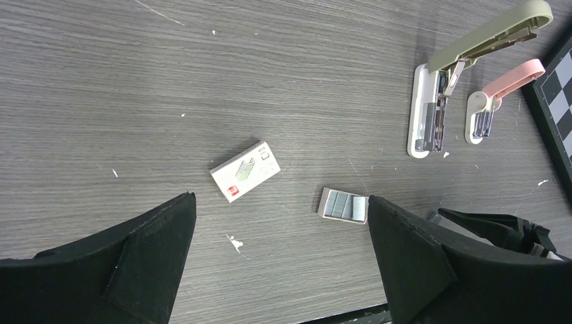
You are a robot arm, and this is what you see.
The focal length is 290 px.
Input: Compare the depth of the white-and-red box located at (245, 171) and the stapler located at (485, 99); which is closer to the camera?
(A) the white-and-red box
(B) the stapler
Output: (A) the white-and-red box
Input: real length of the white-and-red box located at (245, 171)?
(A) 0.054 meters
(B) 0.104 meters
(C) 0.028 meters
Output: (A) 0.054 meters
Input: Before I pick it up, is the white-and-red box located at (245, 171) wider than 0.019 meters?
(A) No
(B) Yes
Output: (B) Yes
